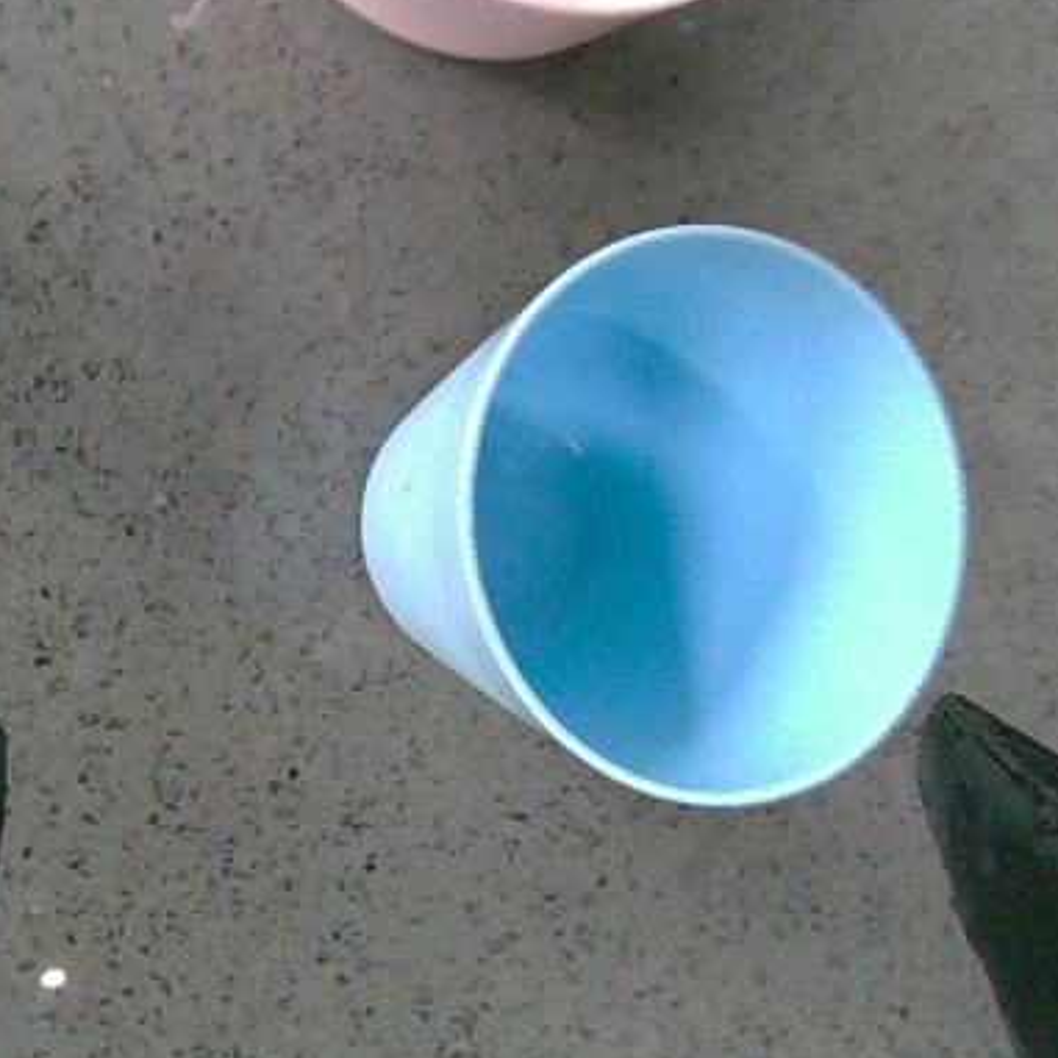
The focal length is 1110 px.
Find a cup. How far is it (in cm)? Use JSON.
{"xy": [584, 504], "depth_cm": 22.3}
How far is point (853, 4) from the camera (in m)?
0.27
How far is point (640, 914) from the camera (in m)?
0.23
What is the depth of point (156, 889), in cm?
19.8
